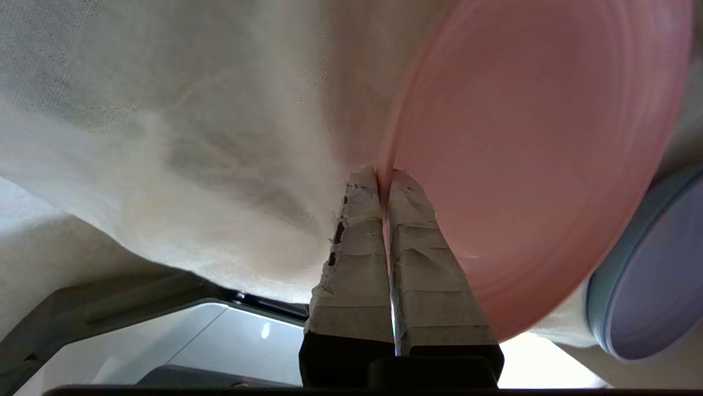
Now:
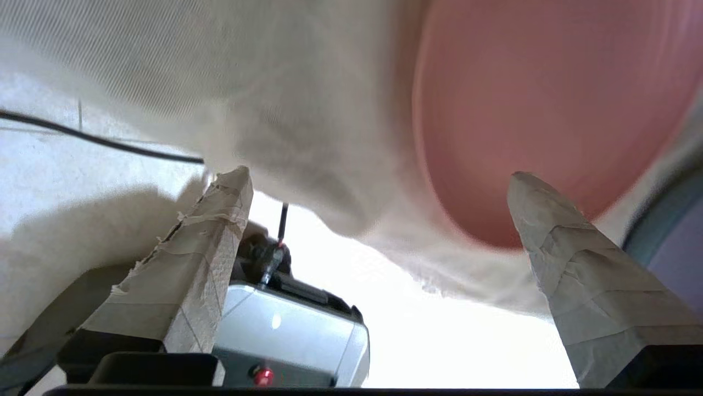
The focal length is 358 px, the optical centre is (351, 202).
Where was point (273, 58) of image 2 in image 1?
[204, 66]
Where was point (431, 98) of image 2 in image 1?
[384, 106]
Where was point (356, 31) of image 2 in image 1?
[295, 36]
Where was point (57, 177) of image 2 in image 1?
[22, 194]
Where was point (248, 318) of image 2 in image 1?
[223, 336]
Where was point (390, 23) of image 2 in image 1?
[331, 28]
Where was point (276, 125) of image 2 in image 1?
[215, 137]
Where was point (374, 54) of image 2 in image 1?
[316, 61]
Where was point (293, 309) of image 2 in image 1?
[271, 324]
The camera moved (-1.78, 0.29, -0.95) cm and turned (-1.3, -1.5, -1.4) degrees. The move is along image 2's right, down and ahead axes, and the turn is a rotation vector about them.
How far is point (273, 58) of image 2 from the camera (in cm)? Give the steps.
In image 1: (204, 66)
Lens distortion: small
Without the rotation = (204, 66) rotated by (1.3, 1.5, 1.4) degrees = (217, 55)
Disparity in x = 217 − 273 = -56 px
Pixels from centre = 217 − 351 = -134 px
Depth = (focal length × move right − pixels from centre × move ahead) ÷ disparity = (358 × (-1.78) − (-134) × (-0.95)) ÷ (-56) = (-637.24 − 127.3) ÷ (-56) = -764.54 ÷ (-56) = 13.7 cm
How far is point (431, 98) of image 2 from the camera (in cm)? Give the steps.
In image 1: (384, 106)
Lens distortion: small
Without the rotation = (384, 106) rotated by (1.3, 1.5, 1.4) degrees = (396, 98)
Disparity in x = 396 − 431 = -35 px
Pixels from centre = 396 − 351 = 45 px
Depth = (focal length × move right − pixels from centre × move ahead) ÷ disparity = (358 × (-1.78) − 45 × (-0.95)) ÷ (-35) = (-637.24 − (-42.75)) ÷ (-35) = -594.49 ÷ (-35) = 17.0 cm
